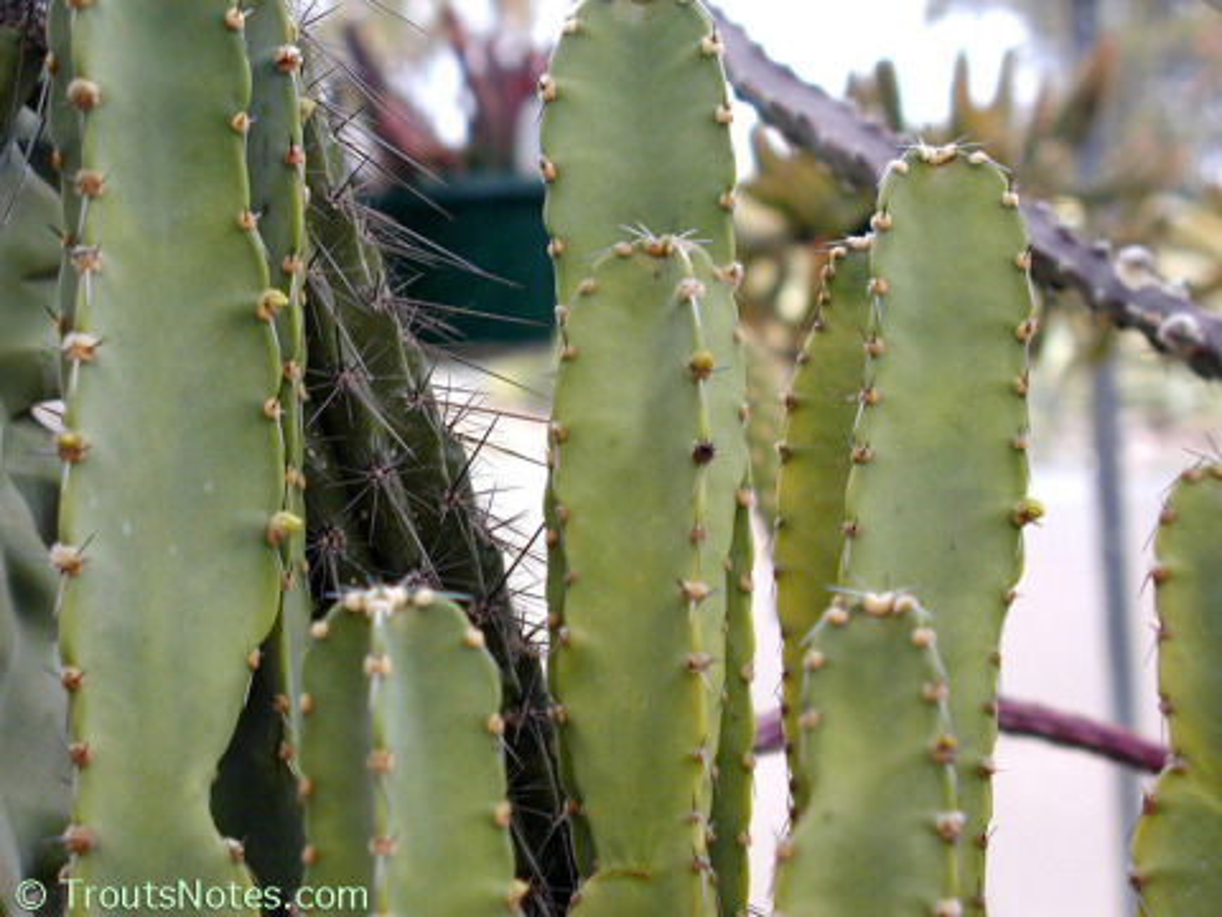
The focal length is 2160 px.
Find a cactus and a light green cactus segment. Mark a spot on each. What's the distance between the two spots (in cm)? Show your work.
Cactus: at (818, 472), depth ≈ 76.5 cm
Light green cactus segment: at (948, 434), depth ≈ 69.1 cm
Offset in the image plane ≈ 3.7 cm
Depth offset = 76.5 - 69.1 = 7.4 cm
Total distance = √(offset in the image plane² + depth offset²) = √(3.7² + 7.4²) = 8.3 cm
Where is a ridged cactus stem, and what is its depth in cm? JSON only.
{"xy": [413, 487], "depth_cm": 74.5}
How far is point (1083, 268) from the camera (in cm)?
97.5
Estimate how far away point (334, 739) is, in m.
0.599
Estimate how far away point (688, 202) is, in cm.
71.5
